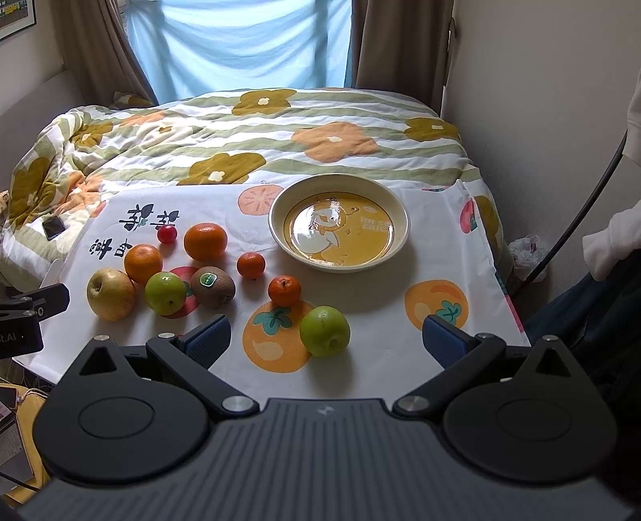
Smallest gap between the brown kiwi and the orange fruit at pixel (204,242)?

0.029 m

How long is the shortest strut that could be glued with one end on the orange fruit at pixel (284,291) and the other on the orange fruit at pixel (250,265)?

0.028 m

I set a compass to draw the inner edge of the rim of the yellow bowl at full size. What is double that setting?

0.188 m

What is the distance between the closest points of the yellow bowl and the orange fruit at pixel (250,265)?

0.032 m

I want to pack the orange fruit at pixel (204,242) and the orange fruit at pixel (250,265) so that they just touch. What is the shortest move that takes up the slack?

0.032 m

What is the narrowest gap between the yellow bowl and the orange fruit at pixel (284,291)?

0.025 m

